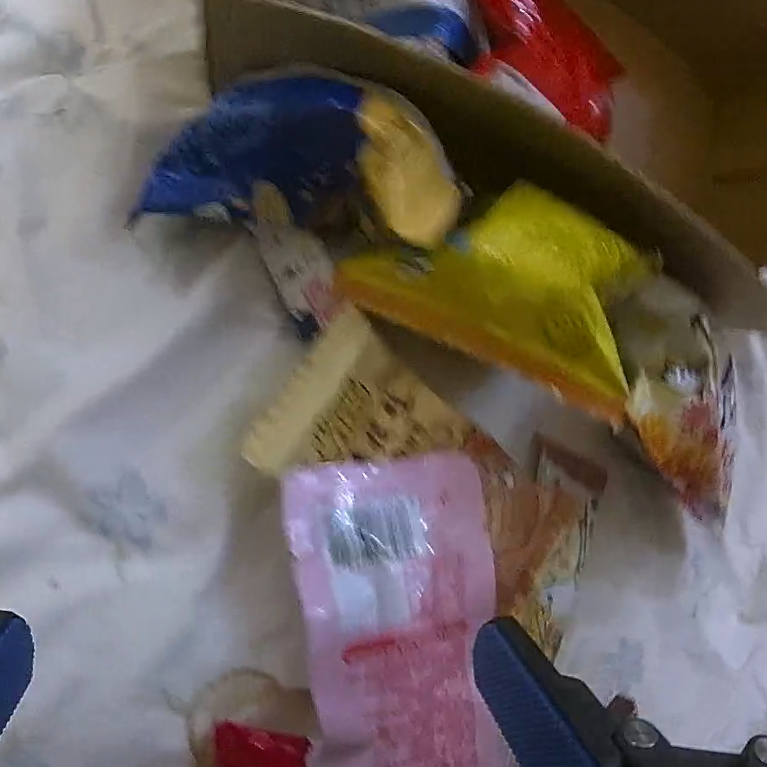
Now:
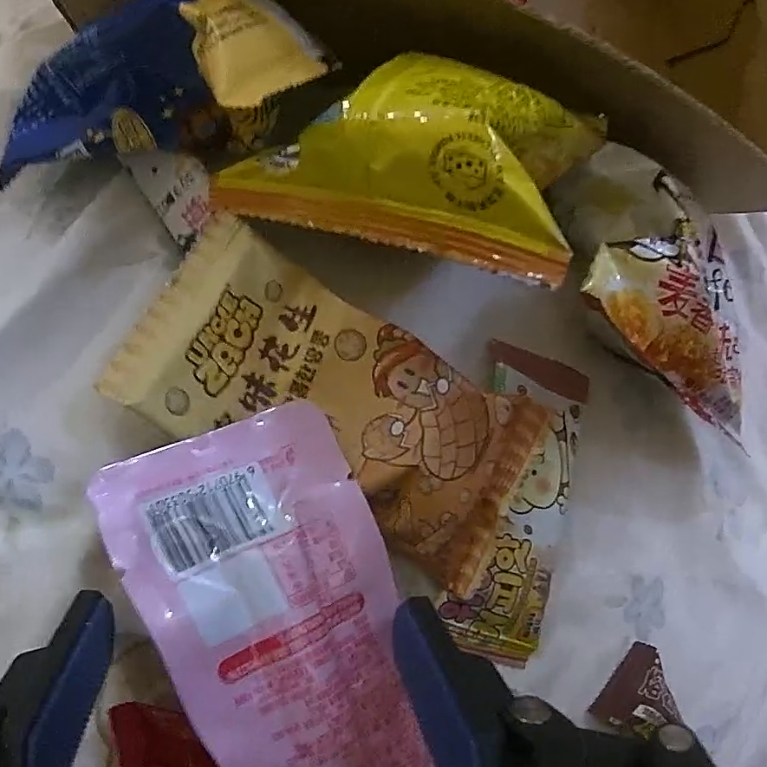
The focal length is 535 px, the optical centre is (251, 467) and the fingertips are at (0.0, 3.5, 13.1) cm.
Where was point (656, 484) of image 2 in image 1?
[648, 566]
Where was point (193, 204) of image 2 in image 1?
[315, 285]
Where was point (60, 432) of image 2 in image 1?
[175, 479]
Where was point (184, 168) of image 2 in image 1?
[308, 247]
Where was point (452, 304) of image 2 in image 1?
[510, 401]
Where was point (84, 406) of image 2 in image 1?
[201, 458]
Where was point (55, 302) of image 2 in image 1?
[182, 354]
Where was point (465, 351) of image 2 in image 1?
[517, 443]
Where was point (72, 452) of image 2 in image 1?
[185, 499]
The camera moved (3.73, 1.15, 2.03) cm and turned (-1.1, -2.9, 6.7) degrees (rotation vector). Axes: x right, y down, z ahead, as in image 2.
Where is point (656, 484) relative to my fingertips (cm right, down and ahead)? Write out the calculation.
In image 1: (648, 566)
Lens distortion: too large to triangulate
Depth by eye ≈ 14.7 cm
Right of the camera ≈ 14.1 cm
Down from the camera ≈ 0.6 cm
Offset = (right, down, depth) − fingertips = (14.1, 0.6, 14.7) − (0.0, 3.5, 13.1) = (14.1, -2.9, 1.6) cm
If I closed now, would that point be between the fingertips? no
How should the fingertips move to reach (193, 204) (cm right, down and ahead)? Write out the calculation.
In image 1: (315, 285)
Lens distortion: noticeable, but triangulation still works here
With the camera's turn undone = (315, 285) rotated by (1.1, 2.9, -6.7) degrees = (320, 264)
Parallax in x = 320 − 193 = 127 px
Pixels from centre = 320 − 251 = 69 px
Depth = (focal length × move right − pixels from centre × move ahead) ÷ parallax = (535 × 3.73 − 69 × 2.03) ÷ 127 = (1995.55 − 140.07) ÷ 127 = 1855.48 ÷ 127 = 14.6 cm
Right of the camera ≈ -1.7 cm
Down from the camera ≈ -7.8 cm
Offset = (right, down, depth) − fingertips = (-1.7, -7.8, 14.6) − (0.0, 3.5, 13.1) = (-1.7, -11.3, 1.5) cm
If I closed now, would that point be between the fingertips? no
